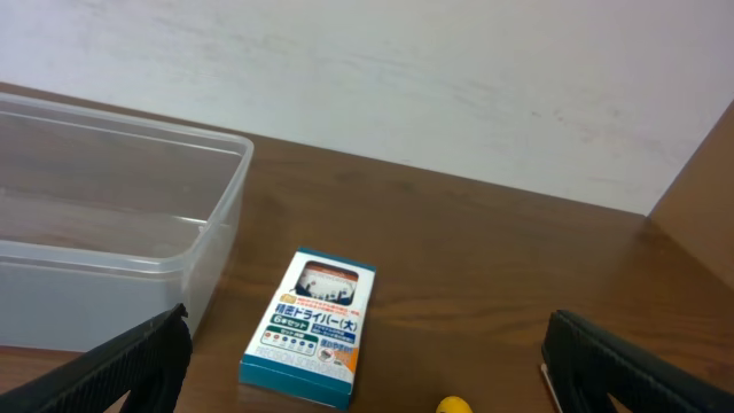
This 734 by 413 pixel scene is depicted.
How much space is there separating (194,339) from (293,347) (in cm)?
7.7

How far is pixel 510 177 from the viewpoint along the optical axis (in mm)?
641

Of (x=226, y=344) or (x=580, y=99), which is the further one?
(x=580, y=99)

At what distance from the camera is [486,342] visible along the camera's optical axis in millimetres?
329

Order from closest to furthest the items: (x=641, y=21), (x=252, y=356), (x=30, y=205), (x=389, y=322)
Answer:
(x=252, y=356) → (x=389, y=322) → (x=30, y=205) → (x=641, y=21)

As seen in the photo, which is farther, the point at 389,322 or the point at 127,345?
the point at 389,322

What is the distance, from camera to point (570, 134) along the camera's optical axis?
60.1cm

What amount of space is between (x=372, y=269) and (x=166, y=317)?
266 mm

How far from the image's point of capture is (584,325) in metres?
0.083

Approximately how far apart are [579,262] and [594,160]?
0.761 ft

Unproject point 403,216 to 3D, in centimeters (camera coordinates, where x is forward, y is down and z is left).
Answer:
(48.7, 1.5, -5.2)

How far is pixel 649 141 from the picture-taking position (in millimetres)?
605

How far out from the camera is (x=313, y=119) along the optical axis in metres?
0.591

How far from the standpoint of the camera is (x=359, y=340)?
274 mm

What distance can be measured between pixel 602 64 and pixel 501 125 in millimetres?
163

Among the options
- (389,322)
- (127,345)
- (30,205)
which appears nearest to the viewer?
(127,345)

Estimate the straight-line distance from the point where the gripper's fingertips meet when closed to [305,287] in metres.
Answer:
0.222

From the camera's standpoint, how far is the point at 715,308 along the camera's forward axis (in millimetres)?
458

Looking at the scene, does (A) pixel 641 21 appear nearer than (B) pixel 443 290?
No

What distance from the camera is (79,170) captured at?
0.349 m

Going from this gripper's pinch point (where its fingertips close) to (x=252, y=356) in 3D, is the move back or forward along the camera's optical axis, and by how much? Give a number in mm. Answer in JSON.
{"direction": "forward", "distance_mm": 150}

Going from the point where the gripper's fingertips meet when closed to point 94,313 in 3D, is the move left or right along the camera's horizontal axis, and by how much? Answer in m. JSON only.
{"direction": "left", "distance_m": 0.162}

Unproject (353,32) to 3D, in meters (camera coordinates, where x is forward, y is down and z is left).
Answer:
(0.525, -0.243, 0.014)

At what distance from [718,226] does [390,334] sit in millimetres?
564

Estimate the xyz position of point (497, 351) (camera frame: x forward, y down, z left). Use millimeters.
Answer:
(323, 128, -116)

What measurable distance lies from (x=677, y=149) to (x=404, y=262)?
54.2 cm

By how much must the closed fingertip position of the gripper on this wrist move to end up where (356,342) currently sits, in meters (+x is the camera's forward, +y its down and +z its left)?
(0.176, 0.065, 0.005)
